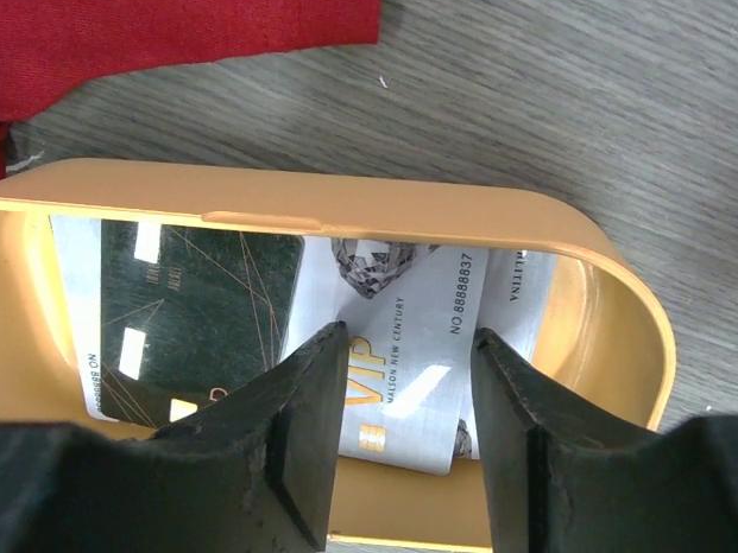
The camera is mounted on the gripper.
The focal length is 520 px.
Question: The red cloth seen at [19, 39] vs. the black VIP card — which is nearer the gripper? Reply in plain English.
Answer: closer: the black VIP card

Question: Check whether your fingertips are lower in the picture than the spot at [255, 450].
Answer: no

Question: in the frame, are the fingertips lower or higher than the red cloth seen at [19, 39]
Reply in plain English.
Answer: In the frame, the fingertips appear lower than the red cloth seen at [19, 39].

